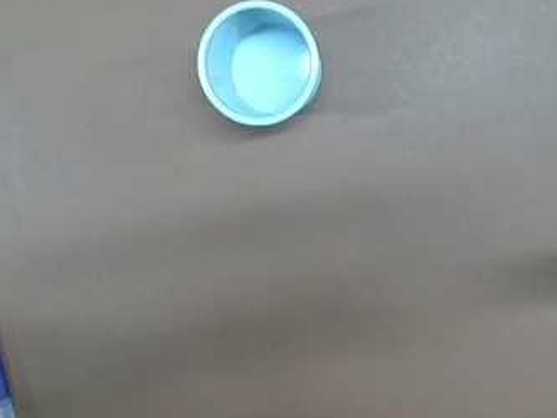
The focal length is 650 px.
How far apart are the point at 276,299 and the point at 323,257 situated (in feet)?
0.199

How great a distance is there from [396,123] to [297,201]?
4.44 inches

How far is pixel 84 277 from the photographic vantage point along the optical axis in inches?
25.12

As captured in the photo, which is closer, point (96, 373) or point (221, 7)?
point (221, 7)

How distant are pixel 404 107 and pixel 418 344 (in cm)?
21.8

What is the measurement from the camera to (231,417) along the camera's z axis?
636 mm

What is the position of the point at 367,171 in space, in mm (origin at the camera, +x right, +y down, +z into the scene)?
(80, -34, 584)

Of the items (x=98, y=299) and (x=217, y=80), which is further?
(x=98, y=299)

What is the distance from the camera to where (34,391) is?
664 millimetres

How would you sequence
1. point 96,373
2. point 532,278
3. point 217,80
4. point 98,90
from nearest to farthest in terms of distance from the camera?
point 217,80 → point 532,278 → point 98,90 → point 96,373

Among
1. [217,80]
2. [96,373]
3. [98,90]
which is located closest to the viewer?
[217,80]

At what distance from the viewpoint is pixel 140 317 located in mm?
635

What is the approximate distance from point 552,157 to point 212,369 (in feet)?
1.219

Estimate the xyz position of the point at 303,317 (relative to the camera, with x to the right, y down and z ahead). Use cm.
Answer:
(2.4, 10.3, 61.1)

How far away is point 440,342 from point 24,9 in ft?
1.593

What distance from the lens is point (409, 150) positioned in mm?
575

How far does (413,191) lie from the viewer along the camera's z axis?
0.580m

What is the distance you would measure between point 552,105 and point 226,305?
0.345 metres

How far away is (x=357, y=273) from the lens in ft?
1.959

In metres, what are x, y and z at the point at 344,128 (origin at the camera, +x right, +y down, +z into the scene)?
(0.059, -0.071, 0.582)

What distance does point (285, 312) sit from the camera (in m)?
0.613

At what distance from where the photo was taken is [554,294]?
571mm

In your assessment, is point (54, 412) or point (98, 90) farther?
point (54, 412)
